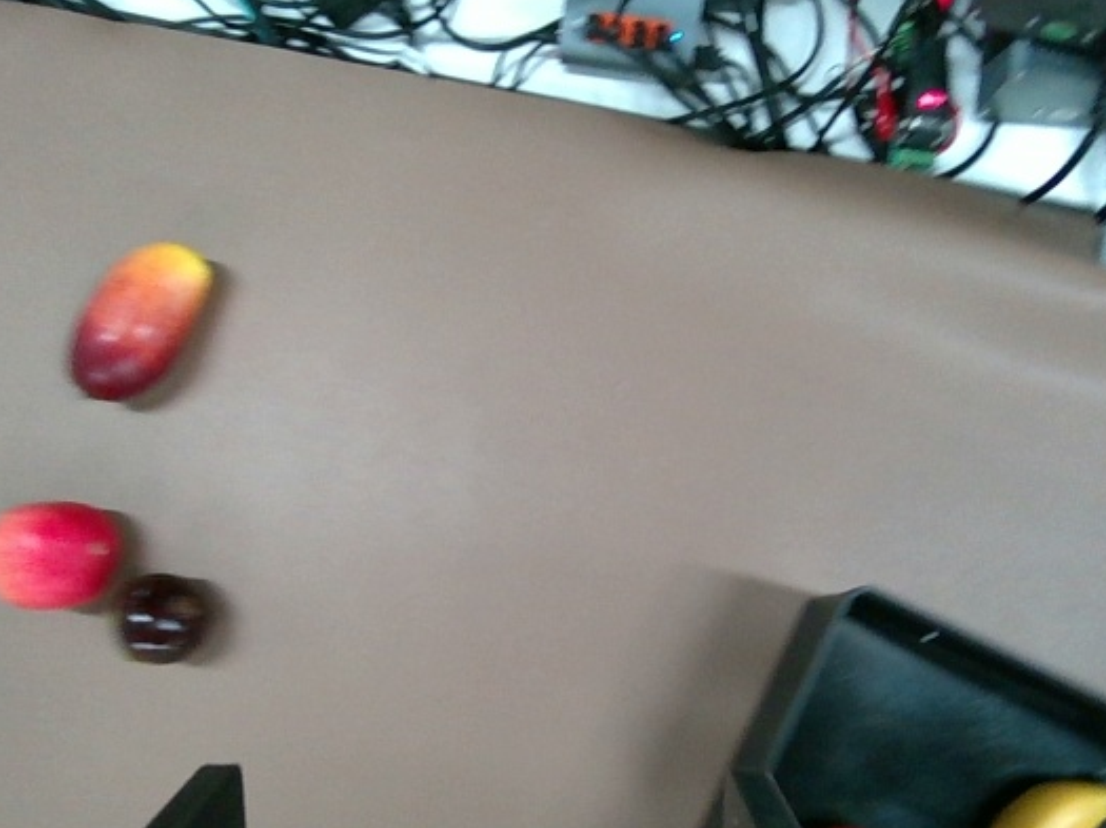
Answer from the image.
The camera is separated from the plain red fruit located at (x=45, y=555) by 52 cm.
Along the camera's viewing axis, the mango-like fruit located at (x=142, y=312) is 54 cm out.
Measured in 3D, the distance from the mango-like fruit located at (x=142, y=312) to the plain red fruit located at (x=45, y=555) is 17 cm.
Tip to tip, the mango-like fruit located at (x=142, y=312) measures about 12 cm.
